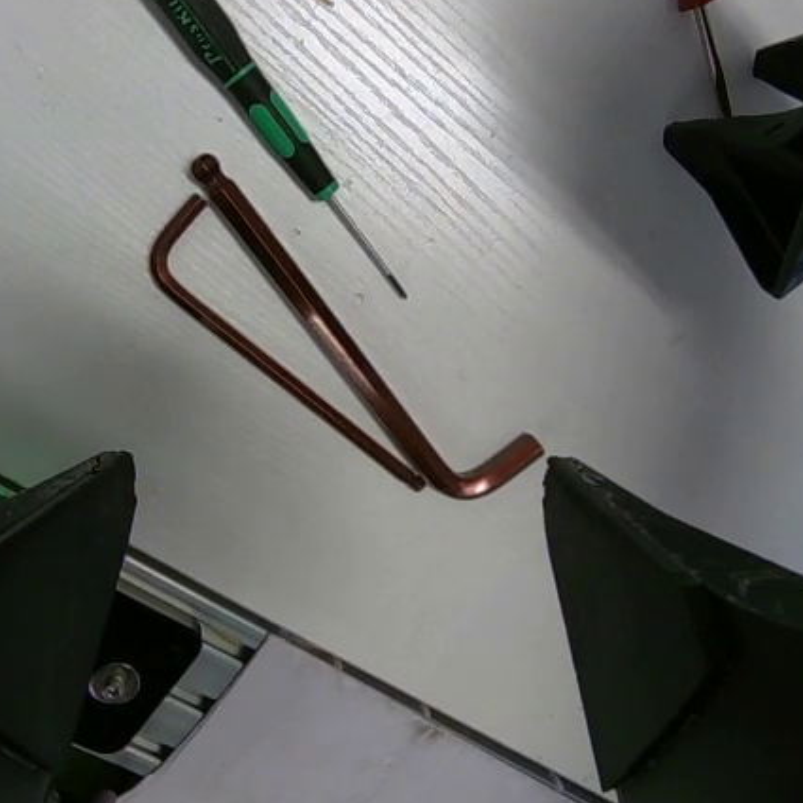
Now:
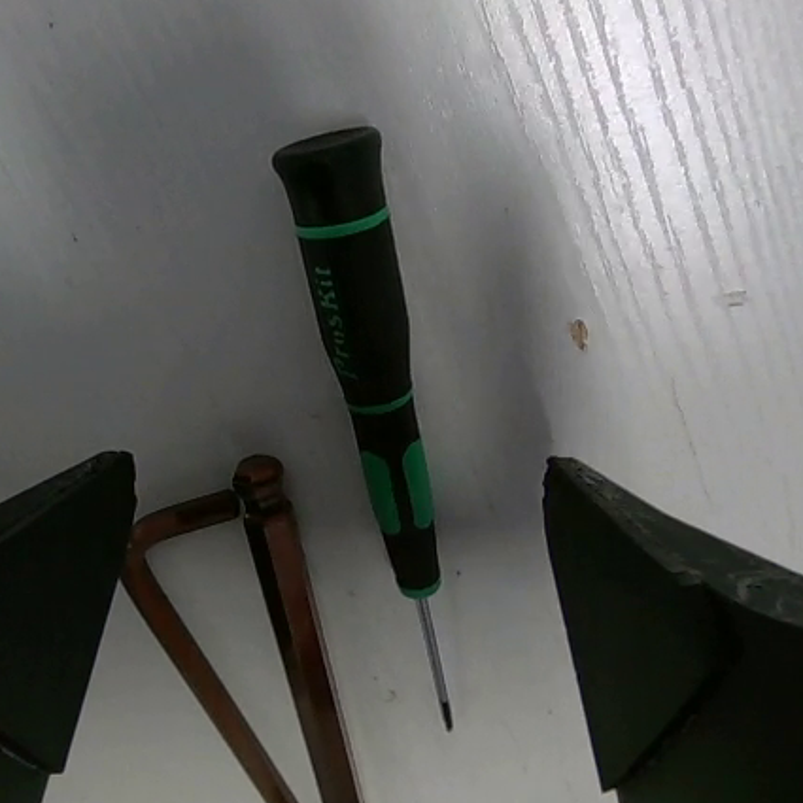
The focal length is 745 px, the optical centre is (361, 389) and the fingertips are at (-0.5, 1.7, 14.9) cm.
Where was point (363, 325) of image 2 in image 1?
[208, 23]
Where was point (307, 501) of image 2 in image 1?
[241, 177]
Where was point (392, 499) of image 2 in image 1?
[279, 129]
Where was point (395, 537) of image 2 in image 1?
[293, 159]
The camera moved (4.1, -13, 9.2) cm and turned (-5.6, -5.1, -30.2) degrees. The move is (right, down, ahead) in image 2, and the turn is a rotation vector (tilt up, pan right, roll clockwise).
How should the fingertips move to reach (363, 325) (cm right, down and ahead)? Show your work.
In image 1: (208, 23)
Lens distortion: small
Corrected for the turn = (208, 23) rotated by (5.6, 5.1, 30.2) degrees = (501, -80)
Parallax in y = -80 - 325 = -405 px
Pixels from centre = -80 - 389 = -469 px
Depth = (focal length · move down - pixels from centre · move ahead) / parallax = (745 · (-13) - (-469) · 9.2) / (-405) = (-9685 - (-4314.8)) / (-405) = -5370.2 / (-405) = 13.3 cm
Right of the camera = (x - centre x) · depth / focal length = (363 - 361) · 13.3 / 745 = 0.0 cm
Down from the camera = (y - centre y) · depth / focal length = (325 - 389) · 13.3 / 745 = -1.1 cm
From the fingertips = (right, down, depth) - fingertips = (0.0, -1.1, 13.3) - (-0.5, 1.7, 14.9) = (0.5, -2.8, -1.6) cm
Is that point where the fingertips would close? no
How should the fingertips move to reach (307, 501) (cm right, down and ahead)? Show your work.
In image 1: (241, 177)
Lens distortion: small
Corrected for the turn = (241, 177) rotated by (5.6, 5.1, 30.2) degrees = (448, 84)
Parallax in y = 84 - 501 = -417 px
Pixels from centre = 84 - 389 = -305 px
Depth = (focal length · move down - pixels from centre · move ahead) / parallax = (745 · (-13) - (-305) · 9.2) / (-417) = (-9685 - (-2806)) / (-417) = -6879 / (-417) = 16.5 cm
Right of the camera = (x - centre x) · depth / focal length = (307 - 361) · 16.5 / 745 = -1.2 cm
Down from the camera = (y - centre y) · depth / focal length = (501 - 389) · 16.5 / 745 = 2.5 cm
From the fingertips = (right, down, depth) - fingertips = (-1.2, 2.5, 16.5) - (-0.5, 1.7, 14.9) = (-0.7, 0.8, 1.6) cm
Is that point where the fingertips would close? maybe
